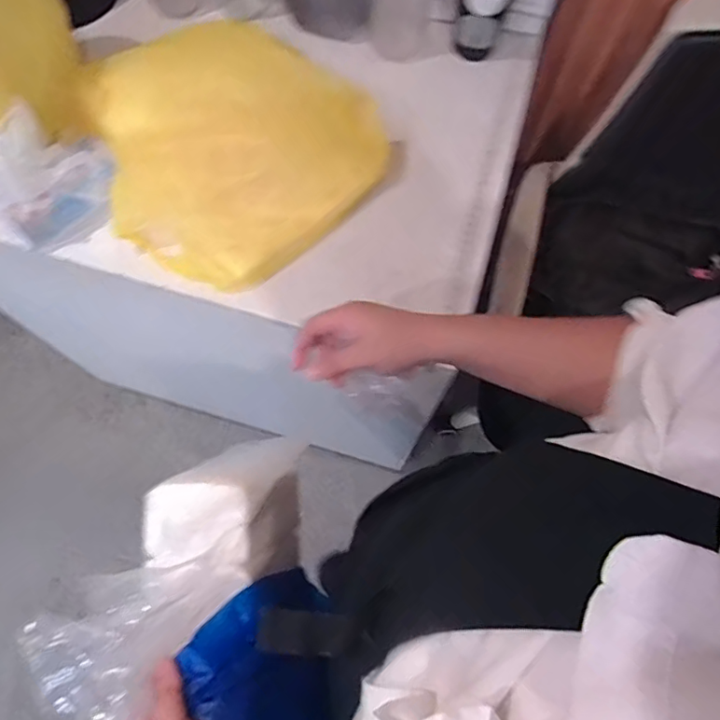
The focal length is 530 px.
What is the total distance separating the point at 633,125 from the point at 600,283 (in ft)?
0.80

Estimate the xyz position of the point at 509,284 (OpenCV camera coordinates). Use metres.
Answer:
(0.236, -0.118, 0.835)

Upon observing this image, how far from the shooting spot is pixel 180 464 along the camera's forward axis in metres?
1.32

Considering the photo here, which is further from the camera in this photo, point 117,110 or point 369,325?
point 117,110

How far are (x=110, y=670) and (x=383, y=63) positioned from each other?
0.72m

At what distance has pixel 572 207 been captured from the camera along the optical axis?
86.4 cm

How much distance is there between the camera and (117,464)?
1325mm

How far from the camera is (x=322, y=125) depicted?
22.94 inches

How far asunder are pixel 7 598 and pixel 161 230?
1.11 meters

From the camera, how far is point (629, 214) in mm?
853

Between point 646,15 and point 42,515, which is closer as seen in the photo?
point 646,15

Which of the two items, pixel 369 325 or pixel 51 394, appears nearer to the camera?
pixel 369 325

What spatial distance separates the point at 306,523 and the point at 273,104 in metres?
0.91

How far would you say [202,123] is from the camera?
23.31 inches

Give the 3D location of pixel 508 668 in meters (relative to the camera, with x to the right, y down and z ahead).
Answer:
(0.059, 0.122, 0.209)

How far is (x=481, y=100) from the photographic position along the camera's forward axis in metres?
0.68

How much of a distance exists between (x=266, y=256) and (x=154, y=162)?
0.542 ft

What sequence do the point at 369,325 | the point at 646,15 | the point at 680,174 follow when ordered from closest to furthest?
the point at 369,325
the point at 646,15
the point at 680,174

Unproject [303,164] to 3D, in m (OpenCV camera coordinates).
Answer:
(-0.063, -0.219, 0.592)

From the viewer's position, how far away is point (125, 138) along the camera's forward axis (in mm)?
599

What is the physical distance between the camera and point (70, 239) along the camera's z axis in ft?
2.01

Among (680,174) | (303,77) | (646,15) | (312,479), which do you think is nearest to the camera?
(303,77)

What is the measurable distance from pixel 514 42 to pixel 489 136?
15.9 cm
